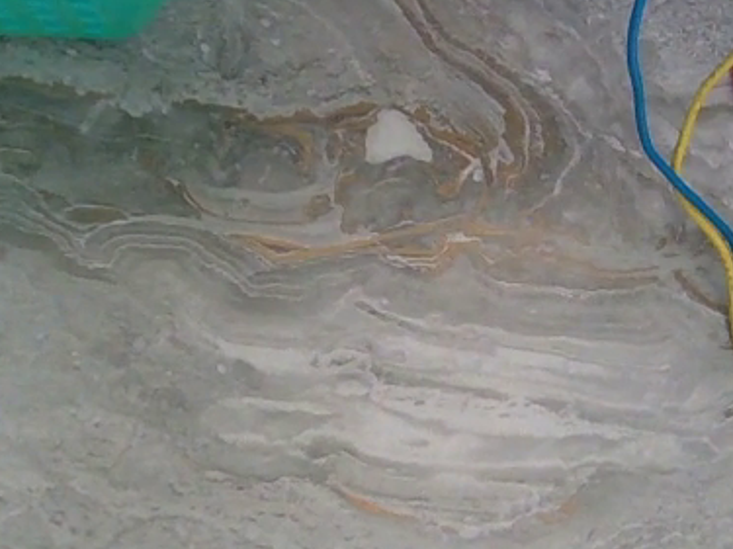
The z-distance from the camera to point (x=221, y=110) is 9.1 in.
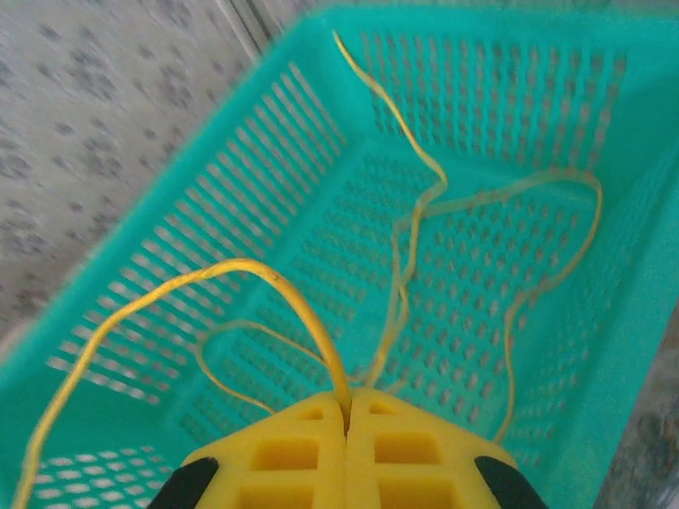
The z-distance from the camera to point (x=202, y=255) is 11.2 in.
